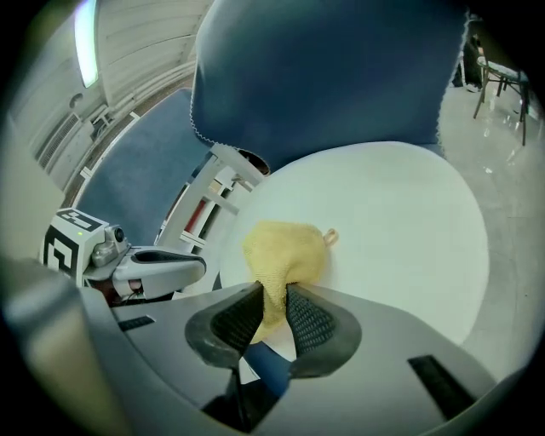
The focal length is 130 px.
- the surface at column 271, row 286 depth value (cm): 9.5
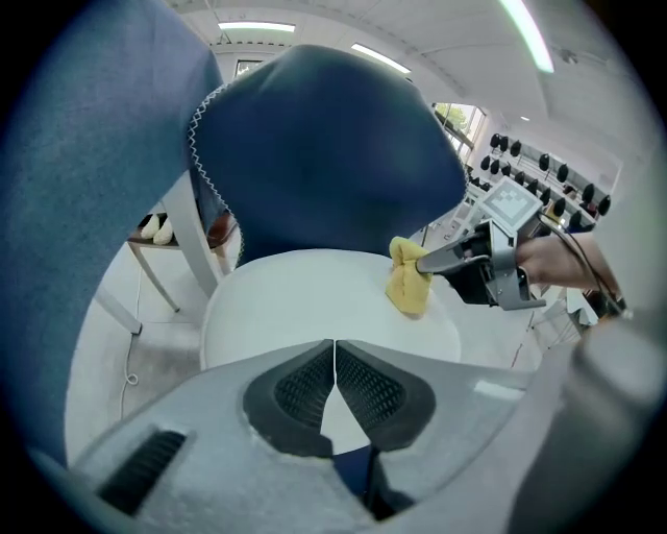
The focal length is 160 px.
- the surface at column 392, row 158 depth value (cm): 22.2
